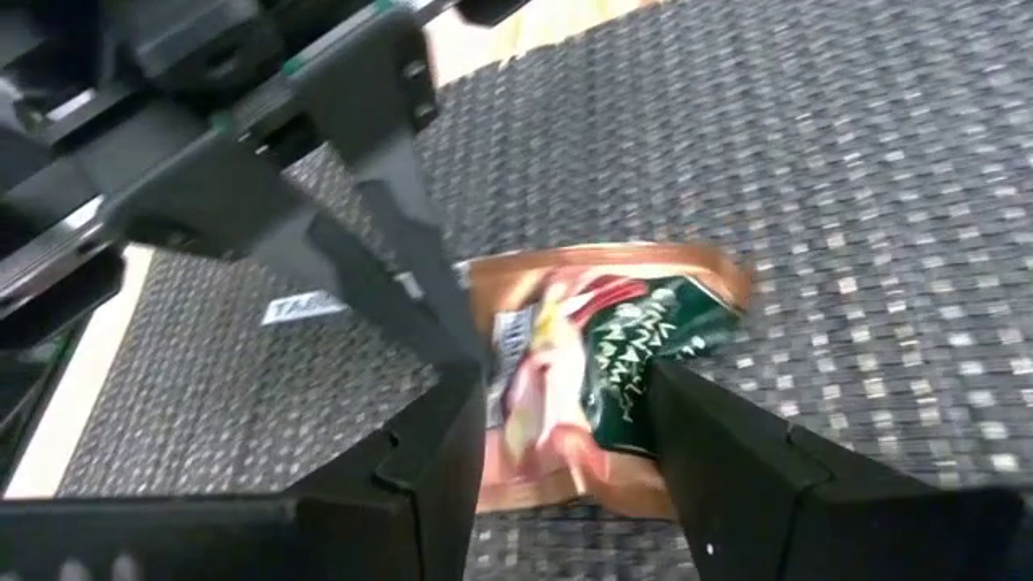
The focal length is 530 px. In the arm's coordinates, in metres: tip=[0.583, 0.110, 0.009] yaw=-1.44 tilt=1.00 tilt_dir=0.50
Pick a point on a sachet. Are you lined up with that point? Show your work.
Sachet: pixel (598, 363)
Going straight down, the gripper lands at: (584, 385)
Gap right in the picture ≈ 0.003 m
Gap up in the picture ≈ 0.005 m
Picture right, in the arm's axes = (cos(yaw), sin(yaw)) = (cos(-1.44), sin(-1.44)) = (0.130, -0.991)
Picture up, in the arm's axes = (-sin(yaw), cos(yaw)) = (0.991, 0.130)
Move = gap right * picture right + gap up * picture up = 0.003 * (0.130, -0.991) + 0.005 * (0.991, 0.130) = (0.005, -0.002) m
Target = tip + move = (0.583, 0.110) + (0.005, -0.002) = (0.588, 0.108) m
Length of the move = sqrt(0.005^2 + (-0.002)^2) = 0.005 m
Lined up (within 0.02 m)? 0.005 < 0.02, so yes
